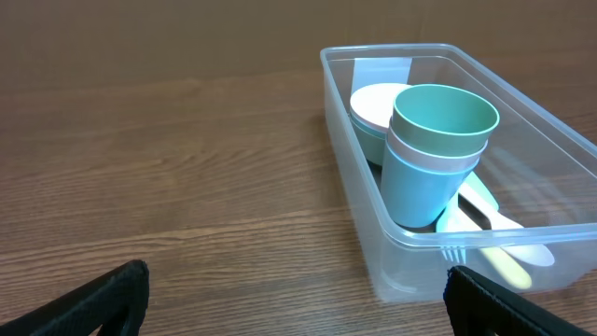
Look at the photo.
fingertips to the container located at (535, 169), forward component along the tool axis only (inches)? 7.5
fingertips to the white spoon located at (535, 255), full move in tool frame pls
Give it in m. right by 0.150; down by 0.060; forward by 0.076
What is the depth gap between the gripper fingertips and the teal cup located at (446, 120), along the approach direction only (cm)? 18.5
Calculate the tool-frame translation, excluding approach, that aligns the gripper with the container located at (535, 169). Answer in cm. right by 22.8; down by 5.5
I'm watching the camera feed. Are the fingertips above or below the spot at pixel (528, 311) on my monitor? above
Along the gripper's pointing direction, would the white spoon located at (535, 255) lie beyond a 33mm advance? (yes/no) yes
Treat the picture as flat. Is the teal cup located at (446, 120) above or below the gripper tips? above
